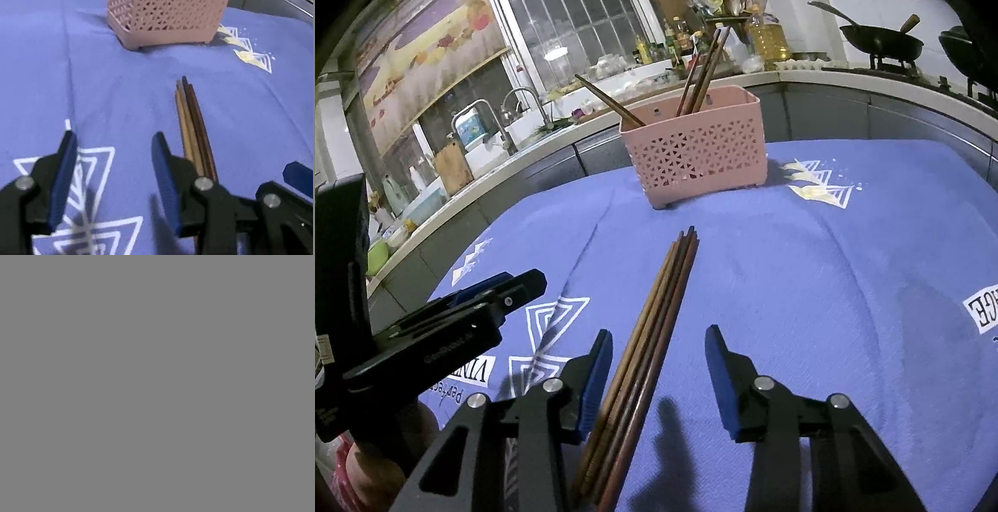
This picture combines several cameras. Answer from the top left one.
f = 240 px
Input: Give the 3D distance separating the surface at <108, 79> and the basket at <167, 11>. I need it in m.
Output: That's roughly 0.11m.
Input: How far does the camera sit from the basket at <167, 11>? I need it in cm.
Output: 26cm or so.
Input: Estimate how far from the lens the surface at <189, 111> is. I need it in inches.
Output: 9in, roughly.
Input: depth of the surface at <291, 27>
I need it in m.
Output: About 0.52m.
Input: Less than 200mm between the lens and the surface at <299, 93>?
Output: No.
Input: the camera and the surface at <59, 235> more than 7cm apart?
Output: Yes.
